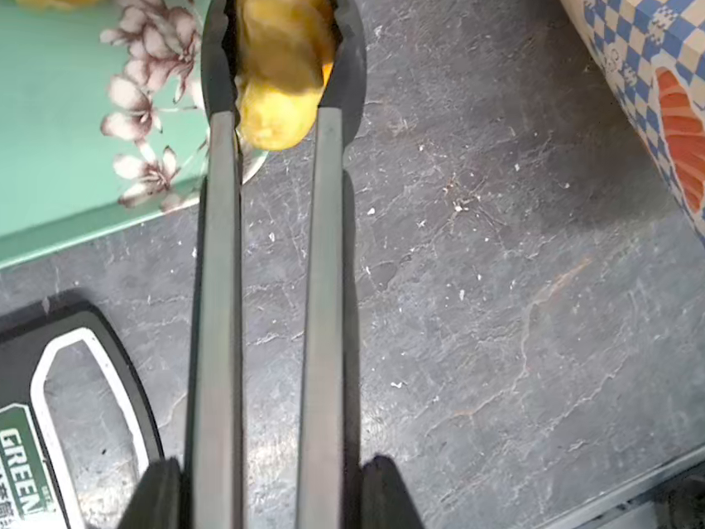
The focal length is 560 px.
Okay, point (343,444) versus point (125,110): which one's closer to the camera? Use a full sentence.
Looking at point (343,444) and point (125,110), what sits nearer the lens is point (343,444).
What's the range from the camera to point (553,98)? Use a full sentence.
From where the picture was taken, point (553,98) is about 44.8 cm away.
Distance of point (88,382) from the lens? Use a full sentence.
Point (88,382) appears at a camera distance of 27.1 cm.
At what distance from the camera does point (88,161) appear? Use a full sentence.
As far as I can tell, point (88,161) is 26.2 cm from the camera.
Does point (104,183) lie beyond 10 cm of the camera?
Yes.
